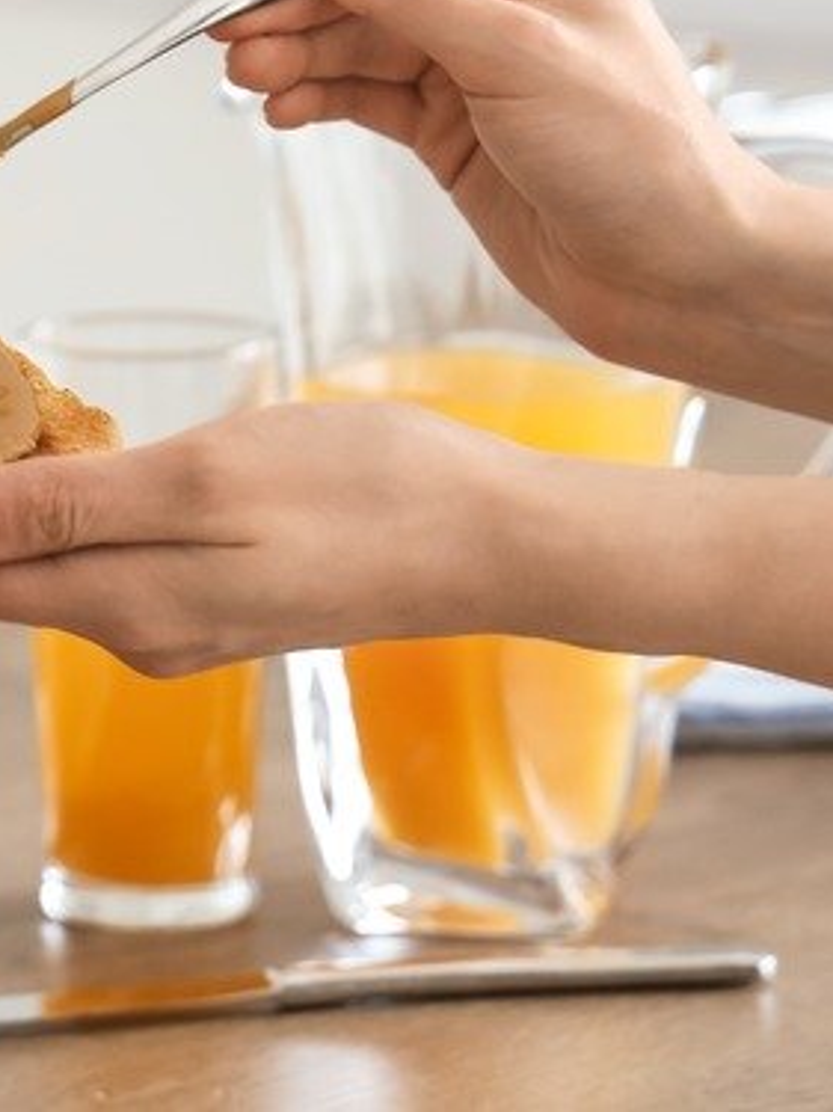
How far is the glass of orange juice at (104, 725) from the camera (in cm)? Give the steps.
Edges: (151, 310), (151, 931)
Physical size ~ 13.3 cm
Size in pixels = 931 - 310 = 621 px
Focal length ~ 5520 px
Depth = focal length * physical size / size in pixels = 5520 * 13.3 / 621 = 118.2 cm
